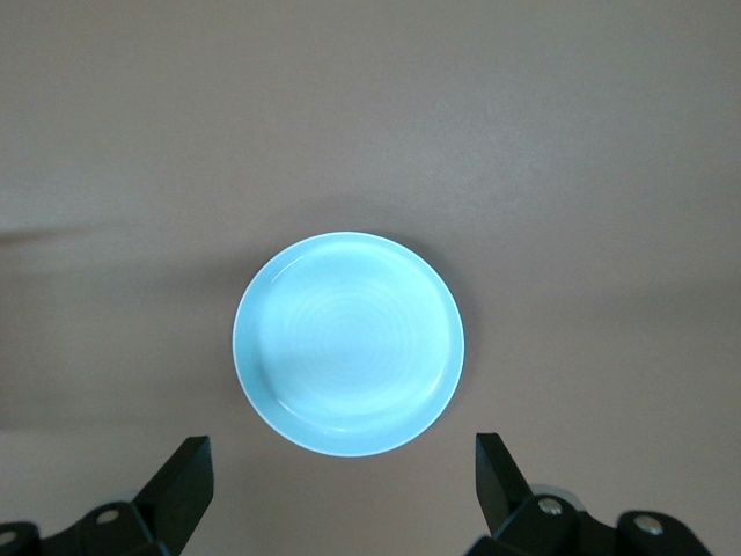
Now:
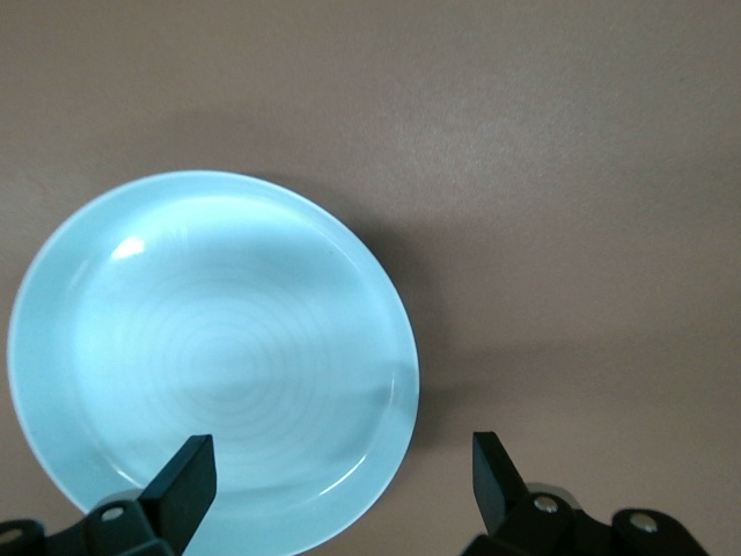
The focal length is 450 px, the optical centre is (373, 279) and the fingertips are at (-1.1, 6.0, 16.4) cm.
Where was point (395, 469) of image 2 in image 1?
[450, 396]
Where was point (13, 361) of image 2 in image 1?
[233, 338]
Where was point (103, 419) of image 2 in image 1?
[273, 372]
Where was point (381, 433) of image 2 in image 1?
[441, 377]
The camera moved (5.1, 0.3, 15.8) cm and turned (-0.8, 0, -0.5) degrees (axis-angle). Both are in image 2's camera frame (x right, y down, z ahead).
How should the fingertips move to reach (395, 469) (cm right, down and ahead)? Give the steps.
Match in image 1: (450, 396)
Lens distortion: small
With the camera's turn undone = (450, 396) rotated by (0.8, 0, 0.5) degrees = (449, 390)
Disparity in y = 390 - 469 = -79 px
Pixels from centre = 390 - 279 = 111 px
Depth = (focal length * move down - pixels from centre * move ahead) / disparity = (450 * 0.3 - 111 * 15.8) / (-79) = (135 - 1753.8) / (-79) = -1618.8 / (-79) = 20.5 cm
Right of the camera = (x - centre x) * depth / focal length = (395 - 373) * 20.5 / 450 = 1.0 cm
Down from the camera = (y - centre y) * depth / focal length = (469 - 279) * 20.5 / 450 = 8.7 cm
From the fingertips = (right, down, depth) - fingertips = (1.0, 8.7, 20.5) - (-1.1, 6.0, 16.4) = (2.1, 2.7, 4.1) cm
Between the fingers? no
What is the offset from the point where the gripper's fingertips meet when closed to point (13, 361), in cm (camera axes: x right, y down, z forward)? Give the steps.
Match in image 1: (233, 338)
Lens distortion: small
With the camera's turn undone = (233, 338) rotated by (0.8, 0, 0.5) degrees = (233, 330)
Disparity in x = 233 - 13 = 220 px
Pixels from centre = 233 - 373 = -140 px
Depth = (focal length * move right - pixels from centre * move ahead) / disparity = (450 * 5.1 - (-140) * 15.8) / 220 = (2295 - (-2212)) / 220 = 4507 / 220 = 20.5 cm
Right of the camera: about -16.6 cm
Down from the camera: about 3.8 cm
From the fingertips = (right, down, depth) - fingertips = (-16.6, 3.8, 20.5) - (-1.1, 6.0, 16.4) = (-15.5, -2.2, 4.1) cm
Between the fingers? no
